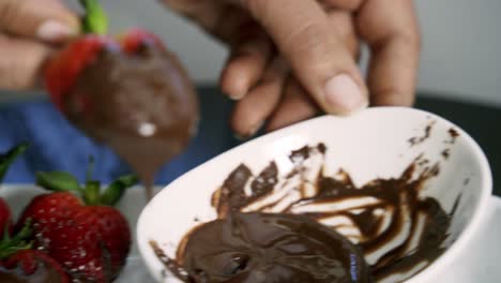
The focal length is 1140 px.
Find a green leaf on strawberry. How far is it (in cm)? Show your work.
Position in the image: (88, 188)
Endpoints: (36, 180), (135, 183)
Size in the image = √((135 − 36)² + (183 − 180)²) = 99 px
Physical size ≈ 3.3 cm
Depth = focal length × physical size ÷ size in the image = 1140 × 3.3 ÷ 99 = 38.0 cm
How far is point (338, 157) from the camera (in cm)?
37.4
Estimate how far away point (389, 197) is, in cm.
36.9
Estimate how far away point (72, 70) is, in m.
0.300
